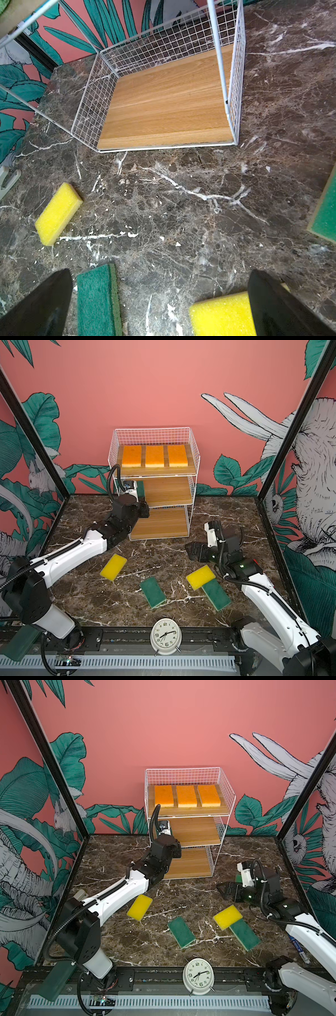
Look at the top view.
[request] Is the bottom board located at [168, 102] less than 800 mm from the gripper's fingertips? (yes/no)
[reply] yes
